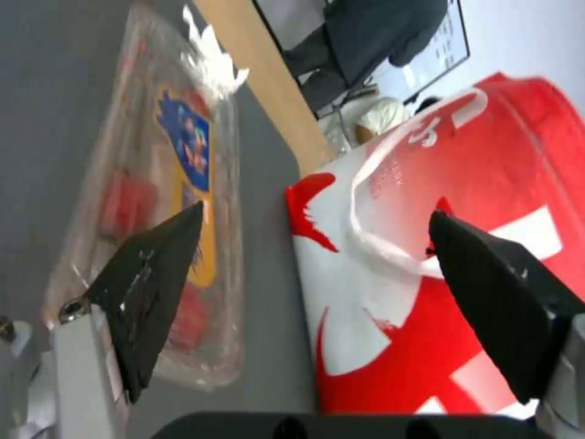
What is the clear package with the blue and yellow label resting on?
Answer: It is resting on a dark grey surface.
How far is the point at column 487, row 177 from me, looking through this camera? Reply in plain English.
Answer: Looks like 23.1 cm.
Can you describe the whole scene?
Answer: Two black gripper fingers reach in over a dark grey surface, with a clear package bearing a blue and yellow label on the left and a large red and white item on the right. Behind them are a light wooden edge, something dark that may be a chair or a person's clothing, and a pale floor or wall.
At what distance from the camera does the surface at column 34, row 320 appear? Reply in plain English.
Answer: It's about 13.2 cm away.
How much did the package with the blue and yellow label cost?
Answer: The photo can't tell us its price, as no price can be read on it.
